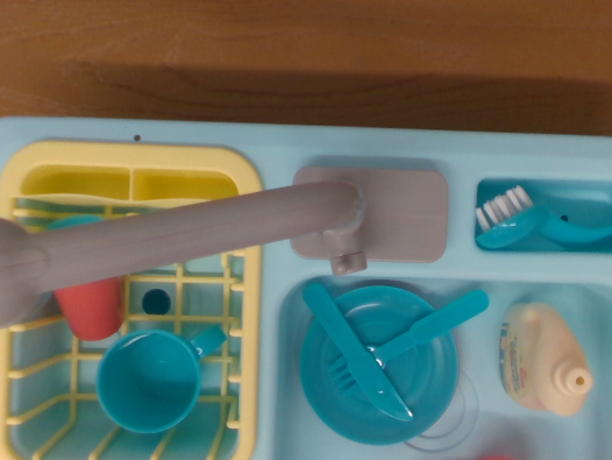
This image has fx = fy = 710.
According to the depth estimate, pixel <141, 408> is 0.417 m from the camera.
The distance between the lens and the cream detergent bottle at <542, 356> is 0.372 m.
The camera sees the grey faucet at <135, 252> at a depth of 0.210 m.
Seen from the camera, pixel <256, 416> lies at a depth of 0.386 m.
